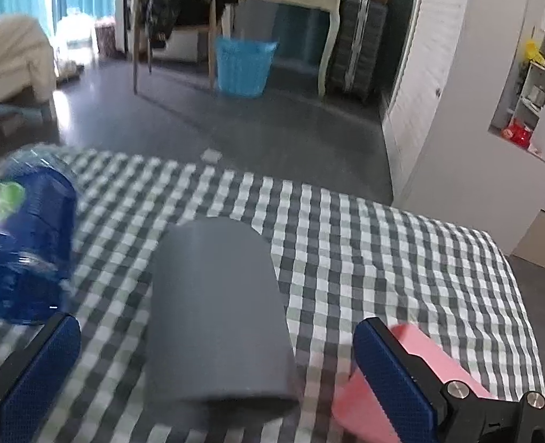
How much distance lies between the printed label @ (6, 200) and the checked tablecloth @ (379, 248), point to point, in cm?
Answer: 28 cm
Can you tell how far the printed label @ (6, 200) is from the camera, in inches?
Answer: 6 in
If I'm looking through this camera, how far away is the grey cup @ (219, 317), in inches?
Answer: 5 in
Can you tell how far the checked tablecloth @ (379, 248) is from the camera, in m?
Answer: 0.27 m
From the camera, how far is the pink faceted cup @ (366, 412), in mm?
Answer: 129 mm
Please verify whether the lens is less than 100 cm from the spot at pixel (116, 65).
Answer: nope
